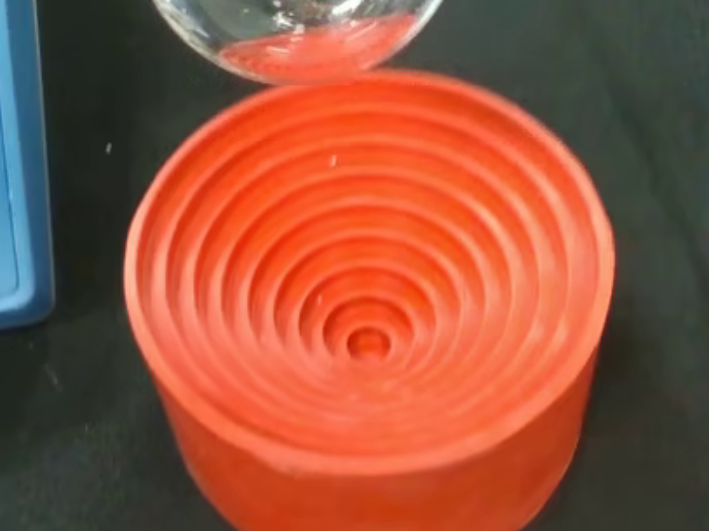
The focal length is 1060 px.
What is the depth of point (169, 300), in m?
0.22
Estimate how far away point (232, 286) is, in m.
0.23
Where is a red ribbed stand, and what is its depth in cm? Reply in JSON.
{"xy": [370, 324], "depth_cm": 23.5}
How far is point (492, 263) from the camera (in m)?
0.22
